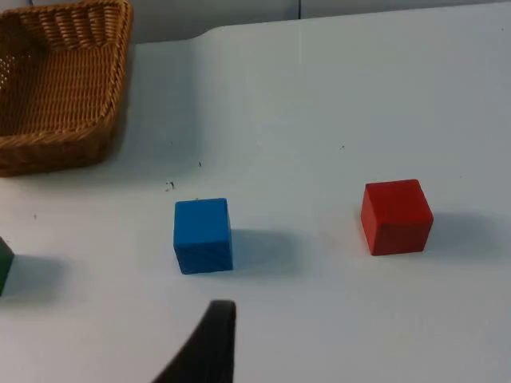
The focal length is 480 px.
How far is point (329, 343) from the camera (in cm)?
41.4
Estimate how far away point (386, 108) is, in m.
0.611
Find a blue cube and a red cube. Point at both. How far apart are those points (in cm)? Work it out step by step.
Blue cube: at (202, 235), depth ≈ 43.5 cm
Red cube: at (395, 215), depth ≈ 43.2 cm
Difference in the image plane ≈ 17.3 cm
Depth difference = 43.5 - 43.2 = 0.3 cm
Distance = √(difference in the image plane² + depth difference²) = √(17.3² + 0.3²) = 17.3 cm
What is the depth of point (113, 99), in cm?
55.4
